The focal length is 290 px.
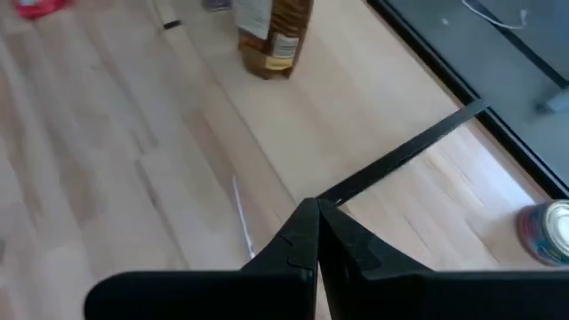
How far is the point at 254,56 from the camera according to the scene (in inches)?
10.77

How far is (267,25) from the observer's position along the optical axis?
239mm

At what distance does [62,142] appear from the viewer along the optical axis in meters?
0.397

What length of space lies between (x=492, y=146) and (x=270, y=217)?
1.214 feet

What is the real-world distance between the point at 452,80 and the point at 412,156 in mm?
321

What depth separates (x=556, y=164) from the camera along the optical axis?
1374 millimetres

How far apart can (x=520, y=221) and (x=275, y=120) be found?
38.7cm

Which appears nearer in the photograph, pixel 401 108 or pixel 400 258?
pixel 400 258

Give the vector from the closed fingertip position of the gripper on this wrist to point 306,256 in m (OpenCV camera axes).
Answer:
(-0.007, 0.002, -0.046)

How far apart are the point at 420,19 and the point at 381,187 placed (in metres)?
1.645

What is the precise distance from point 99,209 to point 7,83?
0.830ft

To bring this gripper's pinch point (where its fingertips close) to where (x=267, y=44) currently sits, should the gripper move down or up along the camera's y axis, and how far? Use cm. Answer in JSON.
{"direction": "up", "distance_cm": 12.2}

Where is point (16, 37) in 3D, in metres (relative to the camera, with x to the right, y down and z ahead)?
(-0.433, -0.196, 0.452)

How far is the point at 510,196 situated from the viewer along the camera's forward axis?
426 mm

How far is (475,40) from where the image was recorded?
163.4 cm

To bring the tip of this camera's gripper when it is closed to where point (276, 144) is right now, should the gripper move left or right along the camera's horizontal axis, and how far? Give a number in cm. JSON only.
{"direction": "left", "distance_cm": 2.3}

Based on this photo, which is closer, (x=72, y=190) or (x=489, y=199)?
(x=72, y=190)

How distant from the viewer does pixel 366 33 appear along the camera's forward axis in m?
0.324

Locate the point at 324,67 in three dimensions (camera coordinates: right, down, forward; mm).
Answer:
(36, -99, 301)

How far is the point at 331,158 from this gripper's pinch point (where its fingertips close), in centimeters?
15.9

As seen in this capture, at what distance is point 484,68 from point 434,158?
149.6 centimetres

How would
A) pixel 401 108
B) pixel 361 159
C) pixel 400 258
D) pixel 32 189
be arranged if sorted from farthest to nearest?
pixel 32 189, pixel 401 108, pixel 361 159, pixel 400 258

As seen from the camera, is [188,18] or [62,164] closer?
[188,18]

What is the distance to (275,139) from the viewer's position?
0.266 meters

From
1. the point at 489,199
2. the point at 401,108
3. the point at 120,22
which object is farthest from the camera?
the point at 120,22

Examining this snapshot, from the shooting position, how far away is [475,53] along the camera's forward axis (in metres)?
1.597

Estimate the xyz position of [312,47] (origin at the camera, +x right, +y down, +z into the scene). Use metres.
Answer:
(0.024, -0.123, 0.309)
